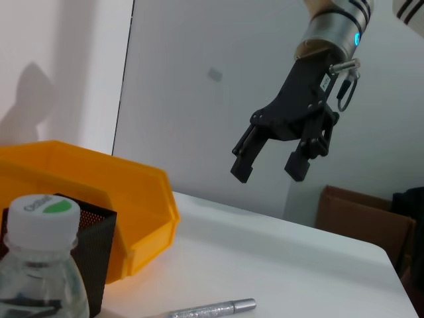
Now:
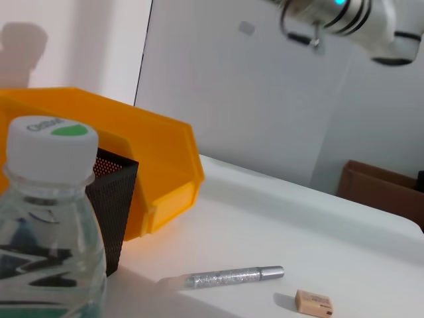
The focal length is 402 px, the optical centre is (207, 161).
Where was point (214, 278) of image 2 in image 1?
[191, 314]
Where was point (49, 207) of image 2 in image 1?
[41, 269]
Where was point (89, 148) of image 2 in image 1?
[73, 220]
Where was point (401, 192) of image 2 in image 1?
[378, 214]
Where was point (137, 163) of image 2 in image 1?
[116, 213]
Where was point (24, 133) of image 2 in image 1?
[22, 213]
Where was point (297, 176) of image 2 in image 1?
[271, 208]
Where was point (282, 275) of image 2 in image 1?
[254, 307]
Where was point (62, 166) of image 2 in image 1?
[52, 236]
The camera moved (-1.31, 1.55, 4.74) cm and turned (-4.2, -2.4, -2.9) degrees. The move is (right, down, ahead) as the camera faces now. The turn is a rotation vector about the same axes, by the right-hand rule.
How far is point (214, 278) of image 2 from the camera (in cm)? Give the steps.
In image 1: (191, 314)
Lens distortion: small
Corrected for the turn = (191, 314) rotated by (4.2, 2.4, 2.9) degrees = (201, 280)
Parallax in x = 201 − 214 = -13 px
Pixels from centre = 201 − 207 = -6 px
Depth = (focal length × move right − pixels from centre × move ahead) / parallax = (402 × (-1.31) − (-6) × 4.74) / (-13) = (-526.62 − (-28.44)) / (-13) = -498.18 / (-13) = 38.3 cm
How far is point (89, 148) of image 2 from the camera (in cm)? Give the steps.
In image 1: (73, 220)
Lens distortion: small
Corrected for the turn = (73, 220) rotated by (4.2, 2.4, 2.9) degrees = (90, 183)
Parallax in y = 183 − 148 = 35 px
Pixels from centre = 183 − 161 = 22 px
Depth = (focal length × move down − pixels from centre × move ahead) / parallax = (402 × 1.55 − 22 × 4.74) / 35 = (623.1 − 104.28) / 35 = 518.82 / 35 = 14.8 cm
